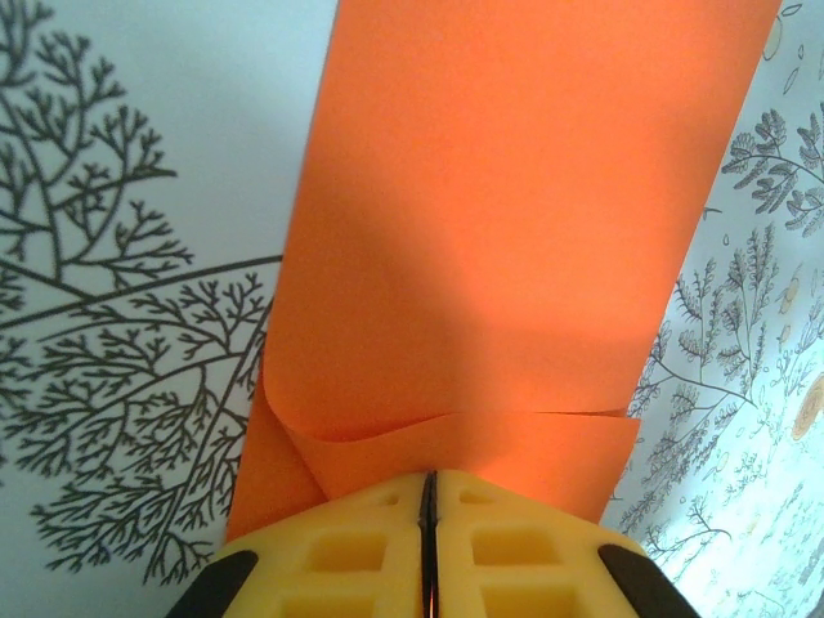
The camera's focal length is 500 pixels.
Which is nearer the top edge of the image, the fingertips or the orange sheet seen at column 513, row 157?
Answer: The orange sheet seen at column 513, row 157.
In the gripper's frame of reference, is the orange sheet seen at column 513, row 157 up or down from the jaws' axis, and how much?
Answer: 2 in up.
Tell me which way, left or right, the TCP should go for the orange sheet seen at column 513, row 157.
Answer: Right.
